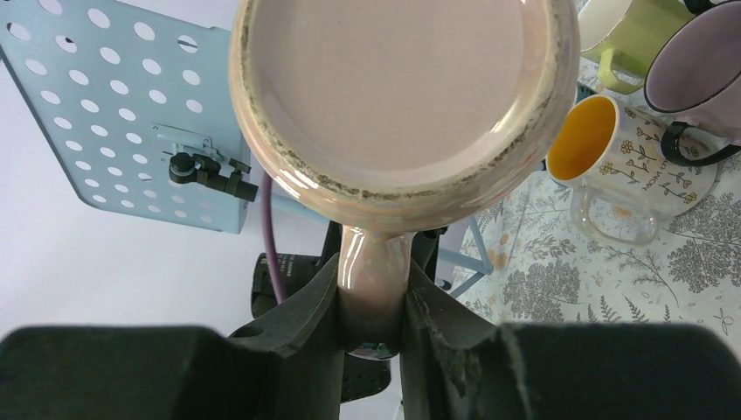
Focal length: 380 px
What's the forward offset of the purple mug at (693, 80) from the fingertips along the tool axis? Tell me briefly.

22 centimeters or so.

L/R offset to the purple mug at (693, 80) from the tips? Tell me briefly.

Around 28 centimeters right.

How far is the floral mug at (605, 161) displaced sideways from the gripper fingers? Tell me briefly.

Roughly 20 centimeters right.

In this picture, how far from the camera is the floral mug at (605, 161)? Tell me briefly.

Looks like 32 centimeters.

